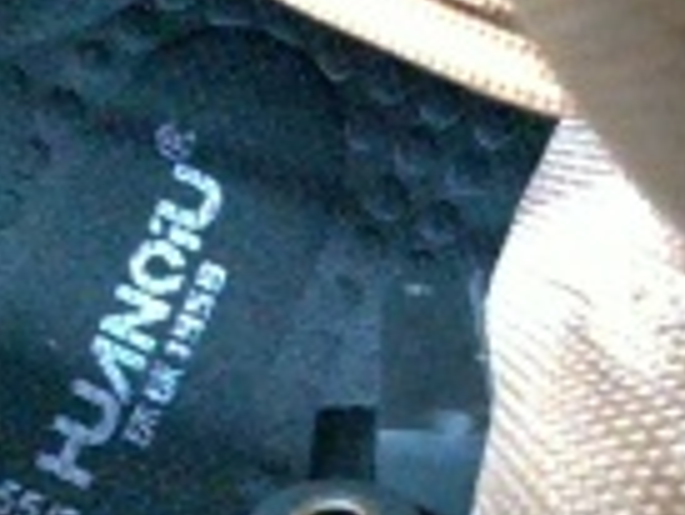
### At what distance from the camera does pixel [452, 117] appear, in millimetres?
The distance from the camera to pixel [452, 117] is 122mm.

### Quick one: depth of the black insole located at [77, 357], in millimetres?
The black insole located at [77, 357] sits 134mm from the camera.

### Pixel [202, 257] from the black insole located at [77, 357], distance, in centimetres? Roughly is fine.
A string stretched from pixel [202, 257] to the black insole located at [77, 357] would measure 2cm.

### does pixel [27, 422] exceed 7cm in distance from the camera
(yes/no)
Yes

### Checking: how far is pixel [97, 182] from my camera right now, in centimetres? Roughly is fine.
Pixel [97, 182] has a depth from the camera of 13cm.

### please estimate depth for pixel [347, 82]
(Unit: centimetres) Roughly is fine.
Along the camera's viewing axis, pixel [347, 82] is 13cm out.

